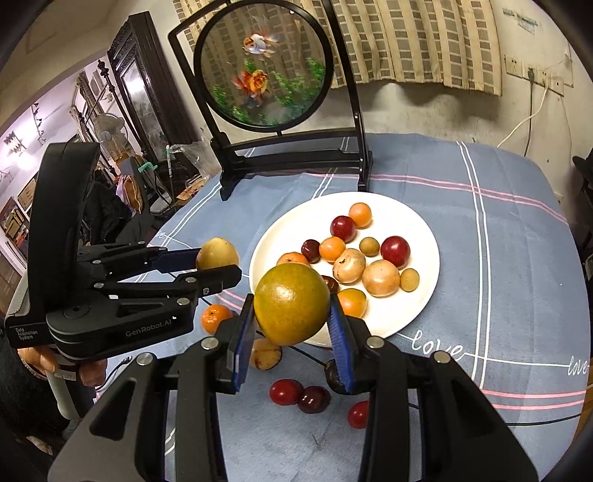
Depth comparison of point [157, 106] and point [357, 340]: the farther is point [157, 106].
Point [290, 383] appears at a camera distance of 21.1 centimeters.
The distance from point [372, 251] to point [343, 231] is 5.1 centimeters.
Of point [330, 428] and point [253, 63], the one sitting further away is point [253, 63].
A string stretched from point [357, 340] to point [157, 106] would measure 168.7 centimeters.
